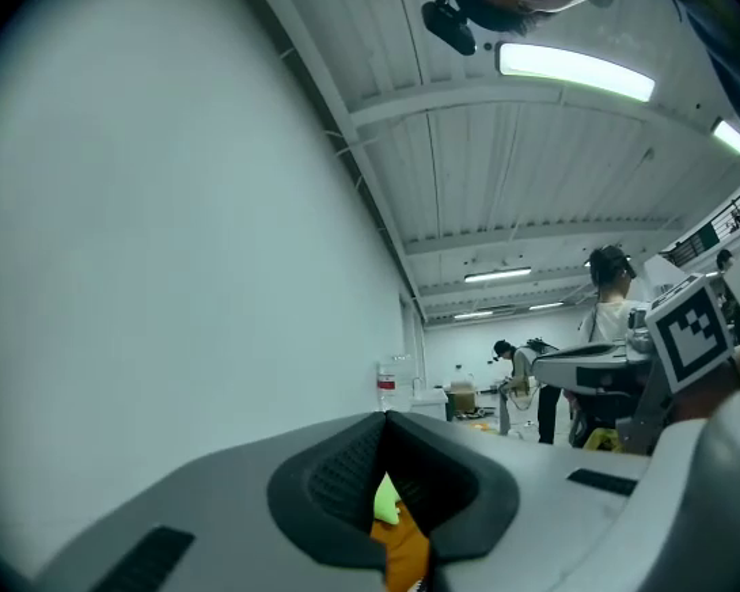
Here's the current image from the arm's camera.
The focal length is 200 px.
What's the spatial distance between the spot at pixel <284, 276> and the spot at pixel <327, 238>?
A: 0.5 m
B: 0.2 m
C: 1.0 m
A: 0.5 m
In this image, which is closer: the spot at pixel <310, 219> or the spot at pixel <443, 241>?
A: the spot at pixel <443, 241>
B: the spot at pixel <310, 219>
B: the spot at pixel <310, 219>
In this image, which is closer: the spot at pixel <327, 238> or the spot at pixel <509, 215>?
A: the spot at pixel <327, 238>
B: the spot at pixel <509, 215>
A: the spot at pixel <327, 238>
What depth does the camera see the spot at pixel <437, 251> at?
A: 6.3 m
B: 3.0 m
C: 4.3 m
B: 3.0 m
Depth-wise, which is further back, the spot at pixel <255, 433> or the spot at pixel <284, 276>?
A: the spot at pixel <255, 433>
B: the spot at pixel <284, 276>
B: the spot at pixel <284, 276>
